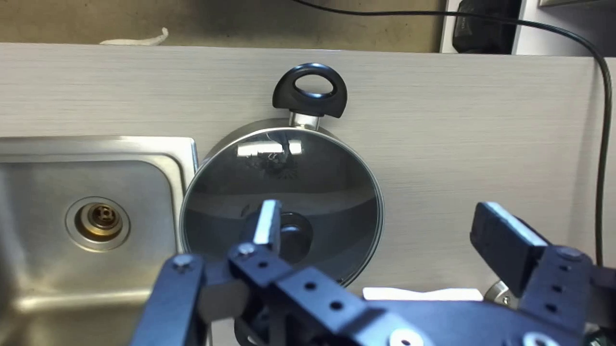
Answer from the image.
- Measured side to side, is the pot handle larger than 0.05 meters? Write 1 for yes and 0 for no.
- 1
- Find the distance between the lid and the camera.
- 0.441 meters
